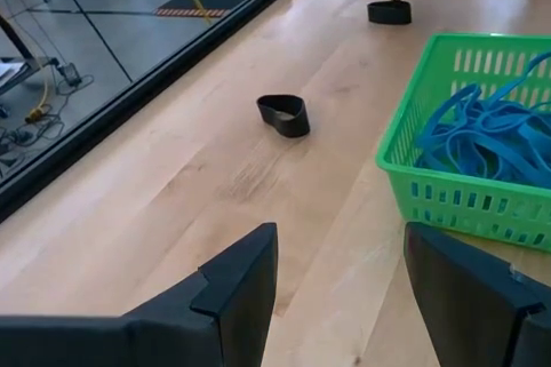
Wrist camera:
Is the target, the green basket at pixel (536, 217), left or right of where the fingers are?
right
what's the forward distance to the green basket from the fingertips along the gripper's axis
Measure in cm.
6.0
